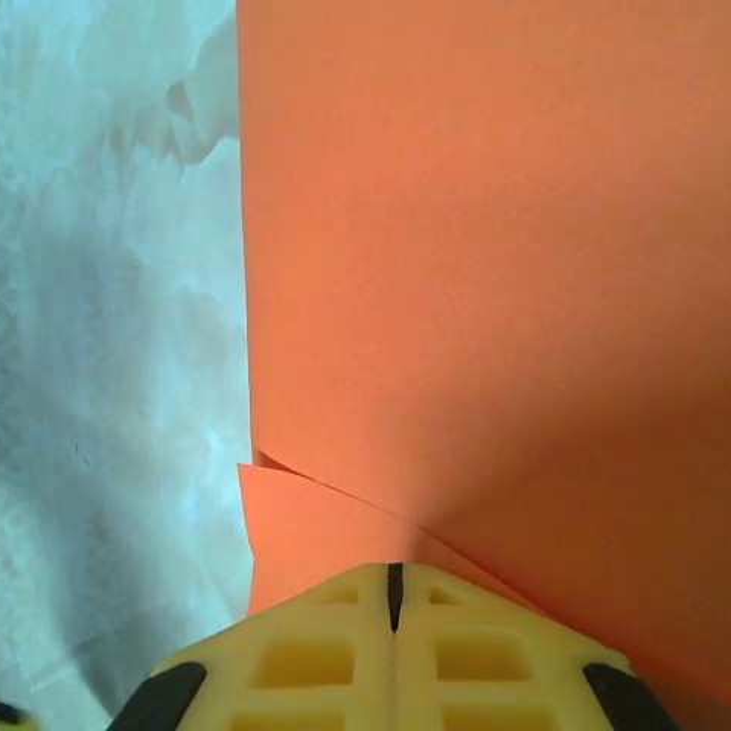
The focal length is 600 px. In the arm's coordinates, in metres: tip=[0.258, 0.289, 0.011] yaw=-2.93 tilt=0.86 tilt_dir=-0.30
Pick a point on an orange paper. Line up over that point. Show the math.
Orange paper: at (565, 250)
Spot straight below the gripper: (416, 590)
Gap right in the image ≈ 0.026 m
Gap up in the image ≈ 0.051 m
Image right, in the arm's axes = (cos(yaw), sin(yaw)) = (cos(-2.93), sin(-2.93)) = (-0.978, -0.210)
Image up, in the arm's axes = (-sin(yaw), cos(yaw)) = (0.210, -0.978)
Move = gap right · image right + gap up · image up = 0.026 · (-0.978, -0.210) + 0.051 · (0.210, -0.978) = (-0.015, -0.055) m
New position = tip + move = (0.258, 0.289) + (-0.015, -0.055) = (0.243, 0.234) m
Length of the move = √((-0.015)² + (-0.055)²) = 0.057 m
Lined up before moving (within 0.02 m)? 0.057 ≥ 0.02, so no
